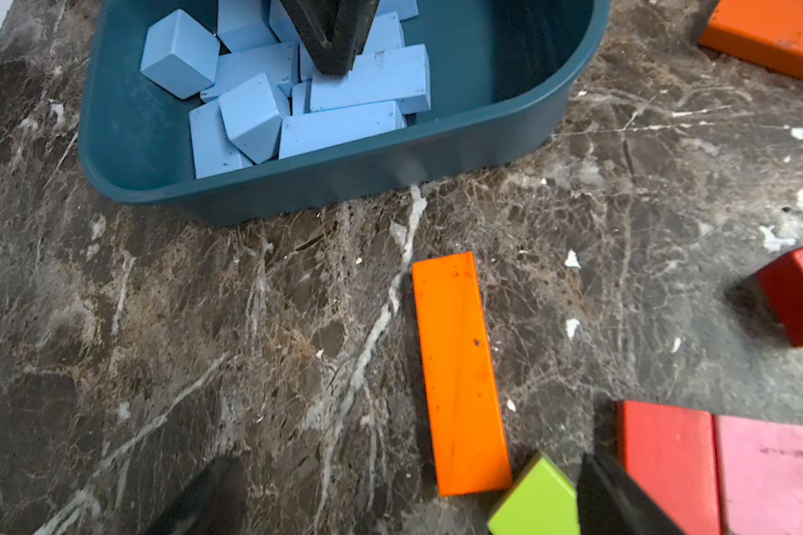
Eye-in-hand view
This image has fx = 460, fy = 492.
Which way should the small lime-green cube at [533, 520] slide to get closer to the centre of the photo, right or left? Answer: Left.
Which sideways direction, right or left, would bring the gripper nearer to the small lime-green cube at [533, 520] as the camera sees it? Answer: Right.
